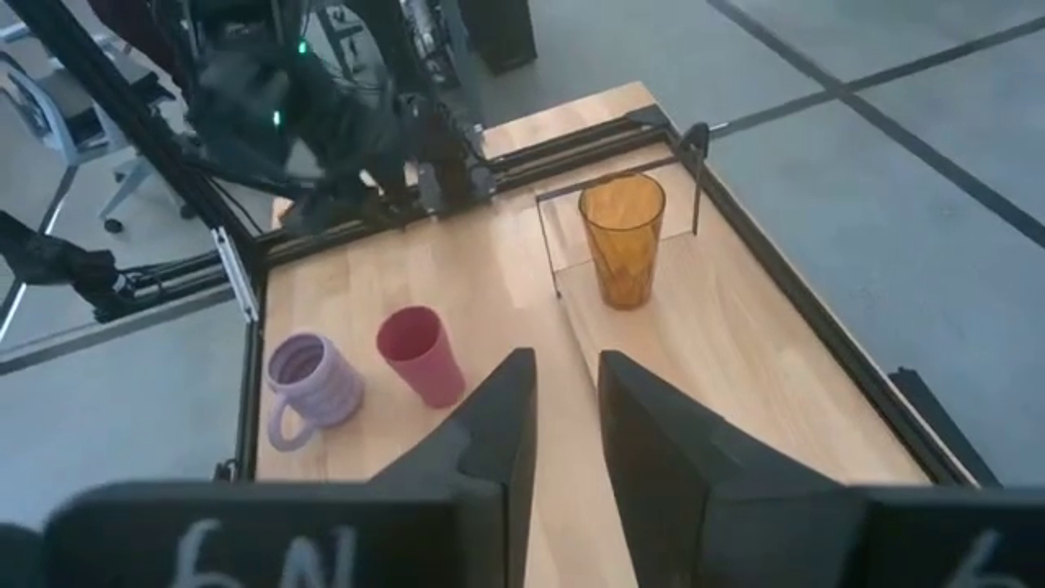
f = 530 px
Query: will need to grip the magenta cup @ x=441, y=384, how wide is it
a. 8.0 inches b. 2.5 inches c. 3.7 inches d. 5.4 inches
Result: b
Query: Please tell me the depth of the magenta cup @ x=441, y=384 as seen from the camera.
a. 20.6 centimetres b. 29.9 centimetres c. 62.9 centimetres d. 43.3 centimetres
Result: c
